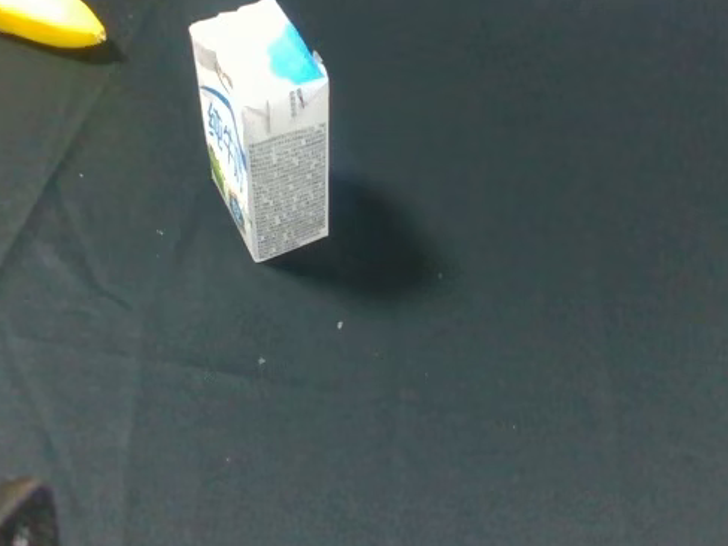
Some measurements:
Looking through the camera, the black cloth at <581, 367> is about 44.2 centimeters away.
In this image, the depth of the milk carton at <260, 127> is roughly 38.8 centimeters.
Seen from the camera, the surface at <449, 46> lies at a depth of 58.1 centimeters.
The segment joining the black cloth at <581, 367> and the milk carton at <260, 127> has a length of 19.2 centimeters.
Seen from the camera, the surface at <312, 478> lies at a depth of 40.1 centimeters.
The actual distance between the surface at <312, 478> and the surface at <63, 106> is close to 27.0 centimeters.
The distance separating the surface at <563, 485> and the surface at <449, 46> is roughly 29.8 centimeters.
